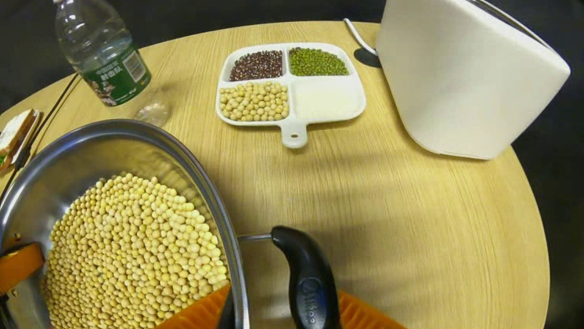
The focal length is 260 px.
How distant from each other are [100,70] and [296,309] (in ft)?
0.864

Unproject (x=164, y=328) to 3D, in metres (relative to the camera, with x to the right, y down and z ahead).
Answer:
(-0.054, 0.079, 0.079)

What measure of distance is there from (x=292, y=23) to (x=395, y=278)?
46.3cm

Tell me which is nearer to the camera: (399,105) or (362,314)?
(362,314)

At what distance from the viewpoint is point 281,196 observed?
0.214 m

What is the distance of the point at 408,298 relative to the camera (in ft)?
0.532

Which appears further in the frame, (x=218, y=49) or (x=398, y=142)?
(x=218, y=49)

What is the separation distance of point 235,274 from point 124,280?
127 mm

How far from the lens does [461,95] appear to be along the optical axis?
16.3 centimetres

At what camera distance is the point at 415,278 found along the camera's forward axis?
0.562 ft

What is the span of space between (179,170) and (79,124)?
27.1cm

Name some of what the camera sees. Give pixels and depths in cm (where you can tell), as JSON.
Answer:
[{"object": "water bottle", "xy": [102, 53]}, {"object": "white appliance", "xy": [467, 69]}, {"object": "steel pot", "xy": [84, 156], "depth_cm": 17.9}]

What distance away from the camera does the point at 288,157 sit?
237mm

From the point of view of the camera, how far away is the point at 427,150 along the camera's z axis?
22.9cm

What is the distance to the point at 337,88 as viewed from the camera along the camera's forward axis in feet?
0.912

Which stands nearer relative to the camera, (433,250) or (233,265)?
(233,265)

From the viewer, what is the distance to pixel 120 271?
159 millimetres

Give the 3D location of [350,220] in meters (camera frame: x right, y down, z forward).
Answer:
(0.048, 0.050, 0.201)
